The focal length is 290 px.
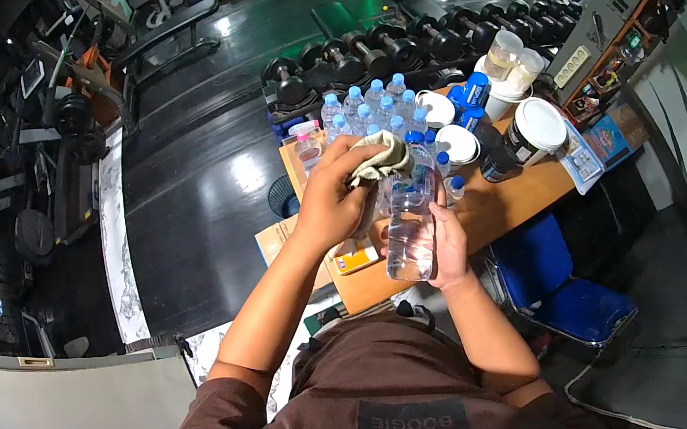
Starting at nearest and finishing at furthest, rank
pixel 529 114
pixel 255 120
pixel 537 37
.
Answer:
pixel 529 114 < pixel 537 37 < pixel 255 120

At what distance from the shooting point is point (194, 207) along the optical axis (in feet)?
5.749

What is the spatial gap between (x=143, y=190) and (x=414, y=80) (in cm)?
215.0

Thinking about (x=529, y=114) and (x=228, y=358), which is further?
(x=529, y=114)

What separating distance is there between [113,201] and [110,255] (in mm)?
458

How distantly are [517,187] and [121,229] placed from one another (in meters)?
2.490

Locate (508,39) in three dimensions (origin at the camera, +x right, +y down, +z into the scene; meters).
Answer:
(0.469, -0.507, 0.625)

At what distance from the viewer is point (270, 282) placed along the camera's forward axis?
0.349m

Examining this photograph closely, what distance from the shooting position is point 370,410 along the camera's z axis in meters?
0.256

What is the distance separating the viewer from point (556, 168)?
2.926 ft

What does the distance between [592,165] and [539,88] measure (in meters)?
0.437

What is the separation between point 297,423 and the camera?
0.233 m

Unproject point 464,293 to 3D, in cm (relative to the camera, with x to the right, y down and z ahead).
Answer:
(17.3, 11.7, 38.5)

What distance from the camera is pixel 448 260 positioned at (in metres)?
0.377

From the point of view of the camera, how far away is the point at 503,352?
1.171 ft

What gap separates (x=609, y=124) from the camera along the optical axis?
1.013 metres

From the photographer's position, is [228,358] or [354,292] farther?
[354,292]

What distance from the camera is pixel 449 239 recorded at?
1.225 feet

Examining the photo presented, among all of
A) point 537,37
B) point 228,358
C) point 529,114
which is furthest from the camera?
point 537,37

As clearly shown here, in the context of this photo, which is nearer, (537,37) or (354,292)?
(354,292)

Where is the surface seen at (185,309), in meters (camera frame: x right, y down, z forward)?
(-1.004, 0.602, 1.565)

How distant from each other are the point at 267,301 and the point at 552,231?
1.385 metres

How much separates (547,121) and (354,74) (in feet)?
2.232
